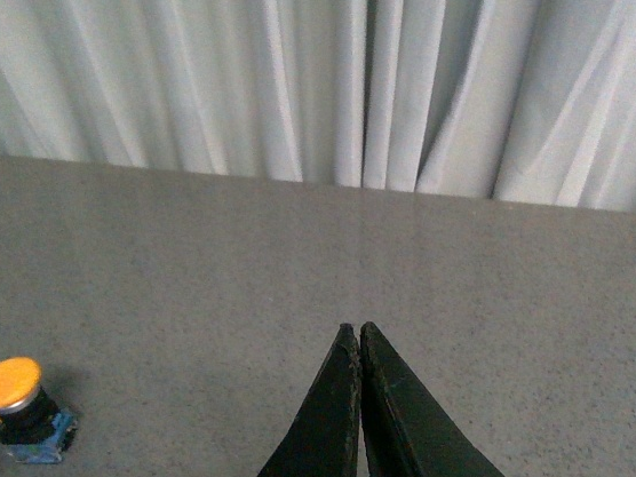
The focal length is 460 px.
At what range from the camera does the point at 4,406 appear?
0.909 ft

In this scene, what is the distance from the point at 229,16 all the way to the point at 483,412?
1.726 feet

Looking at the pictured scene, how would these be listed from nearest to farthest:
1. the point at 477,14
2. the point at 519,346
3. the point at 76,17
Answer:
the point at 519,346, the point at 477,14, the point at 76,17

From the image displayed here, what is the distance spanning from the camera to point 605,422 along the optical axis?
331mm

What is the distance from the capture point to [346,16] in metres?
0.511

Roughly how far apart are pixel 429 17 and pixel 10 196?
23.92 inches

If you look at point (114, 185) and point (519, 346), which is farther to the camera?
point (114, 185)

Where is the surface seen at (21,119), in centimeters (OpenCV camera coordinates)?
(-47.5, -19.1, 72.4)

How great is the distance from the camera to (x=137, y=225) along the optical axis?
1.889ft

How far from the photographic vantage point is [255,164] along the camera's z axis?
68.7 centimetres

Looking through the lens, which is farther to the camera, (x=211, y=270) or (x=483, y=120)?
(x=483, y=120)

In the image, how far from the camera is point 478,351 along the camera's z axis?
392 mm

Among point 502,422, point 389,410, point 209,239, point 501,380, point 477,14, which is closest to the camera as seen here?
point 389,410

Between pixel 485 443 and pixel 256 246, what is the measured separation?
31.5 cm

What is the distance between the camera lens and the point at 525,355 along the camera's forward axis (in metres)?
0.386

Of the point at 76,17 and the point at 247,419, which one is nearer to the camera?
the point at 247,419

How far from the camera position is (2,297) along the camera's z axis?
46.7 cm

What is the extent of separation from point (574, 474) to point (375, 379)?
1.001 feet

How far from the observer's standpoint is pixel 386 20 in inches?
19.46

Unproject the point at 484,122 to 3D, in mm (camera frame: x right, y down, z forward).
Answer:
(206, -143, 559)

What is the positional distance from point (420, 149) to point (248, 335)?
0.323 meters

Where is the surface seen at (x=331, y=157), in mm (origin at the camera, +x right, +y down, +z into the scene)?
(19, -116, 651)

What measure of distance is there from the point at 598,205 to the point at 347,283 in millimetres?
356
